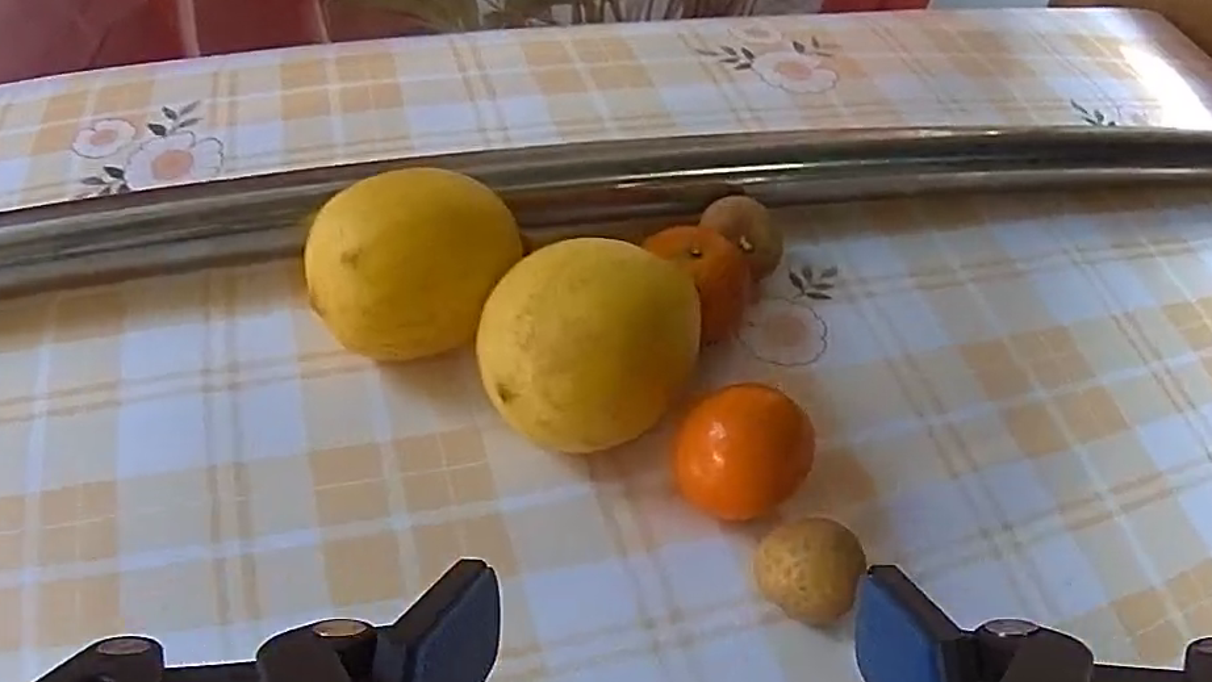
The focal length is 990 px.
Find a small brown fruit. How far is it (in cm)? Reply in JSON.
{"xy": [806, 567], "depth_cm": 23.7}
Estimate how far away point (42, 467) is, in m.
0.24
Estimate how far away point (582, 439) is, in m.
0.25
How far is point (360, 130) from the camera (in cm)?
35.7
